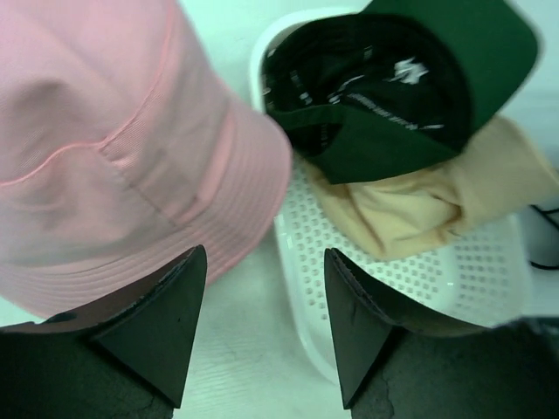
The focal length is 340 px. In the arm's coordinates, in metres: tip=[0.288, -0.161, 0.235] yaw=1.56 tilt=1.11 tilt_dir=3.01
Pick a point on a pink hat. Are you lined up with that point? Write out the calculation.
Pink hat: pixel (106, 131)
Going straight down, the gripper lands at: (239, 265)
Gap right in the image ≈ -0.066 m
Gap up in the image ≈ 0.043 m
Image right, in the arm's axes = (cos(yaw), sin(yaw)) = (cos(1.56), sin(1.56)) = (0.011, 1.000)
Image up, in the arm's axes = (-sin(yaw), cos(yaw)) = (-1.000, 0.011)
Move = gap right × image right + gap up × image up = -0.066 × (0.011, 1.000) + 0.043 × (-1.000, 0.011) = (-0.044, -0.066) m
Goal = tip + move = (0.288, -0.161) + (-0.044, -0.066) = (0.244, -0.227) m
Distance to move = √((-0.044)² + (-0.066)²) = 0.079 m
Lined up (within 0.02 m)? 0.079 ≥ 0.02, so no
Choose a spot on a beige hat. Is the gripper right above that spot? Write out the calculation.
Beige hat: pixel (410, 205)
Going straight down, the gripper lands at: (239, 265)
Gap right in the image ≈ 0.173 m
Gap up in the image ≈ 0.066 m
Image right, in the arm's axes = (cos(yaw), sin(yaw)) = (cos(1.56), sin(1.56)) = (0.011, 1.000)
Image up, in the arm's axes = (-sin(yaw), cos(yaw)) = (-1.000, 0.011)
Move = gap right × image right + gap up × image up = 0.173 × (0.011, 1.000) + 0.066 × (-1.000, 0.011) = (-0.064, 0.174) m
Goal = tip + move = (0.288, -0.161) + (-0.064, 0.174) = (0.224, 0.013) m
Distance to move = √((-0.064)² + 0.174²) = 0.185 m
Lined up (within 0.02 m)? 0.185 ≥ 0.02, so no
